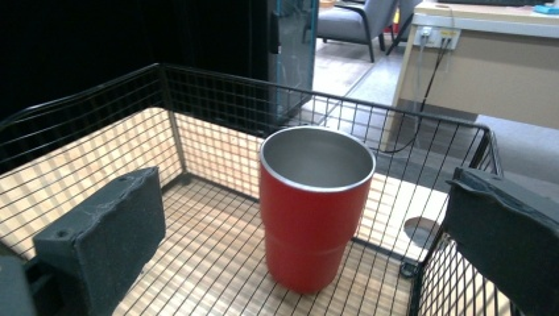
Query: Do you know how wide the cup at <317, 203> is?
Options: 10.7 centimeters | 7.5 centimeters | 5.3 centimeters
Result: 7.5 centimeters
Query: Depth estimate for the cup at <317, 203>, please.
Options: 18.3 centimeters | 9.6 centimeters
Result: 18.3 centimeters
Query: Please tell me how long the cup at <317, 203> is.
Options: 7.4 centimeters | 14.4 centimeters | 3.8 centimeters
Result: 14.4 centimeters
